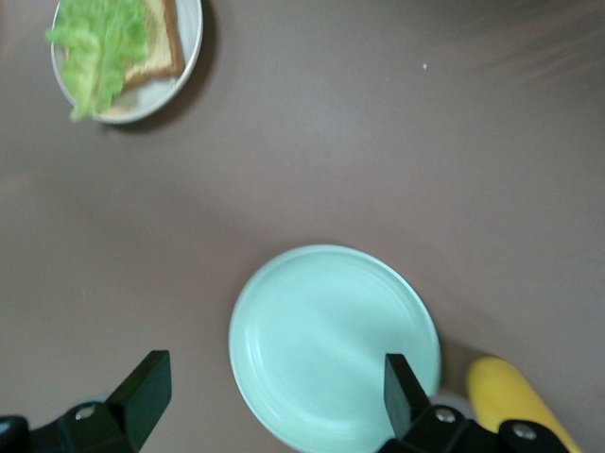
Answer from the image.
Coming at the lettuce leaf from the side nearest the gripper: is that from the left or right in the image? Answer: right
Swiping the lettuce leaf away from the gripper: left or right, from the camera's view? Answer: left
